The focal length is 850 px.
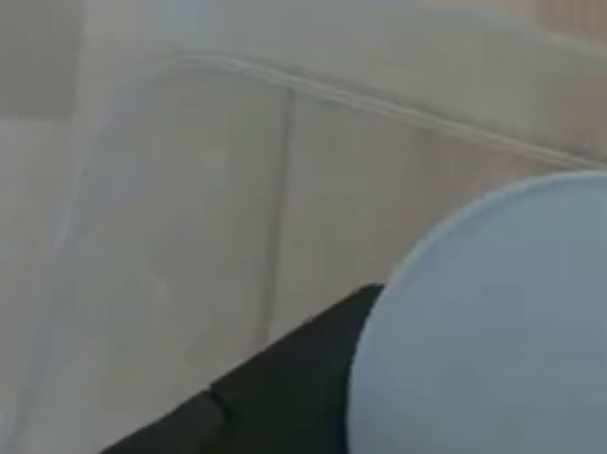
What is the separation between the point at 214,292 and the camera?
16.3 centimetres

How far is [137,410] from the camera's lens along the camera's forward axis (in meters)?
0.166

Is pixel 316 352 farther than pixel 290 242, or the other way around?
pixel 290 242

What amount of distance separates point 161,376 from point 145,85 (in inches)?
2.13

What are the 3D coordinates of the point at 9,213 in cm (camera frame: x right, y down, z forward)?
(-5.4, -0.3, 17.5)

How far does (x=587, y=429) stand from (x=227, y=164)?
10.1 centimetres

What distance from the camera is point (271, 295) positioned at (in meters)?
0.160

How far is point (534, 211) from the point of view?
0.262 feet

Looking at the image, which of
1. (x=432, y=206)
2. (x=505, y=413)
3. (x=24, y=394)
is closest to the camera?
(x=505, y=413)

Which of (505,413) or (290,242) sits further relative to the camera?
(290,242)

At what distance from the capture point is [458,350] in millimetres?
80

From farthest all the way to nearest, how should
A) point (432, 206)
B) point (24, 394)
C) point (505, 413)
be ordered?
point (24, 394) → point (432, 206) → point (505, 413)

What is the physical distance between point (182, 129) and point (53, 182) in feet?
0.087

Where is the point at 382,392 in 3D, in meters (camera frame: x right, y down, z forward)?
(0.008, 0.016, 0.083)

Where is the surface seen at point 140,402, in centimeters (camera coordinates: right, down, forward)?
(-2.8, 3.2, 16.6)

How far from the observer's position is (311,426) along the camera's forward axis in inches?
2.92

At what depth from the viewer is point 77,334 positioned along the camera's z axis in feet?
0.558

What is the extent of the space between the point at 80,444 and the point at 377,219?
6.8 cm

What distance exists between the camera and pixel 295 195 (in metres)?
0.160

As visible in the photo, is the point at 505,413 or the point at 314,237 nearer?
the point at 505,413

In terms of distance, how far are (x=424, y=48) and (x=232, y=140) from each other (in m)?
0.039

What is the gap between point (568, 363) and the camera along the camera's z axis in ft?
0.252
